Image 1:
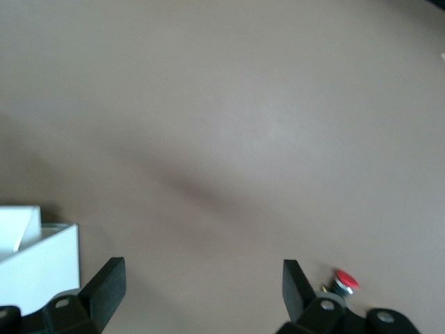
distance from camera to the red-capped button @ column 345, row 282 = 43.8 centimetres
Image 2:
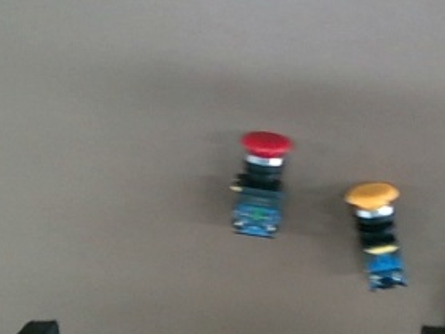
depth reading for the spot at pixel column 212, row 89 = 48.4 centimetres
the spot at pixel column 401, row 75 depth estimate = 46.4 centimetres
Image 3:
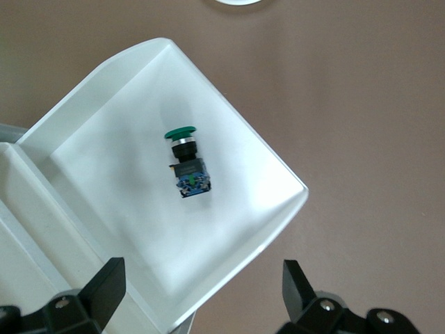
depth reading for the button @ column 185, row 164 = 30.8 centimetres
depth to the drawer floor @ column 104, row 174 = 35.0 centimetres
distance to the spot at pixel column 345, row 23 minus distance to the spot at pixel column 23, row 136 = 9.8 centimetres
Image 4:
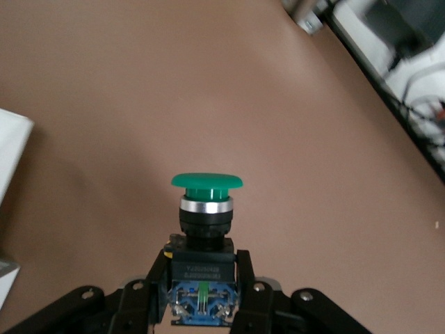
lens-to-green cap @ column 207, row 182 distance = 13.8 centimetres
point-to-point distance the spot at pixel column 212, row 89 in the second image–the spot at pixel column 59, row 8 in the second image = 13.3 centimetres
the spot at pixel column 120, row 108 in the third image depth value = 35.1 centimetres
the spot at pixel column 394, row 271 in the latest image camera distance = 45.1 centimetres
